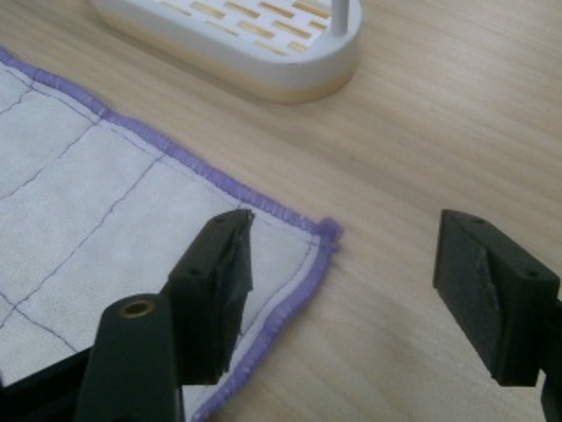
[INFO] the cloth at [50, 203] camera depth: 17 centimeters
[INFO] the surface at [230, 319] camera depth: 8 centimeters
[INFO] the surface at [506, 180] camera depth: 16 centimeters
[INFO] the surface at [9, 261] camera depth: 16 centimeters
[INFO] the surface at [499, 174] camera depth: 16 centimeters
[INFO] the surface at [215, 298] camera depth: 7 centimeters
